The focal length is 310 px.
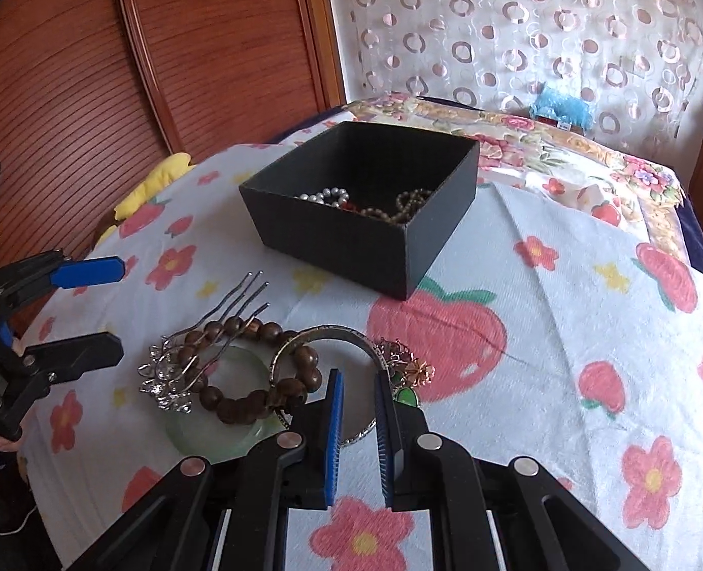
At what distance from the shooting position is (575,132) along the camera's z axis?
4.049 feet

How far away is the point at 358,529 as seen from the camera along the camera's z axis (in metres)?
0.104

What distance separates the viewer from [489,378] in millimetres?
143

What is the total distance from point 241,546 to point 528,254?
0.225 m

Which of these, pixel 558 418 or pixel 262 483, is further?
pixel 558 418

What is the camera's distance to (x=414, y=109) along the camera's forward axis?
1.149 meters

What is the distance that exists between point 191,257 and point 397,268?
0.189m

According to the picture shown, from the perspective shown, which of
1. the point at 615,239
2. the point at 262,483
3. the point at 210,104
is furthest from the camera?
the point at 210,104

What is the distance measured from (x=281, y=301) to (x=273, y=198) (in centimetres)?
6.6

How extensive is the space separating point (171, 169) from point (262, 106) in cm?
58.3

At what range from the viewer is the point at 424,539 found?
0.317 ft

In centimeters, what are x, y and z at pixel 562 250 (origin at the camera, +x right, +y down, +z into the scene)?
(15.6, -2.8, 19.4)

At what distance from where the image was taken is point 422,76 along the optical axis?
5.552 ft

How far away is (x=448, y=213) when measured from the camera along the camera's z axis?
190mm

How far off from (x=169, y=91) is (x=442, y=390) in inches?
38.35

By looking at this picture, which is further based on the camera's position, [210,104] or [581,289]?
[210,104]

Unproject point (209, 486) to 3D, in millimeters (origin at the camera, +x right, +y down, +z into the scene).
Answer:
(-36, 50, 61)

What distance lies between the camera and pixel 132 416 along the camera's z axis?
15.2 centimetres

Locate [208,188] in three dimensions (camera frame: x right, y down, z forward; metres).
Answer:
(-0.176, -0.121, 0.344)

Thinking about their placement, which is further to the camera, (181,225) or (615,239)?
(181,225)

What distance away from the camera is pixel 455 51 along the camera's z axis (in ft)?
4.721

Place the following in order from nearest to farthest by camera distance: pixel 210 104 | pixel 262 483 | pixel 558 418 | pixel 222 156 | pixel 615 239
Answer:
pixel 262 483 → pixel 558 418 → pixel 615 239 → pixel 222 156 → pixel 210 104
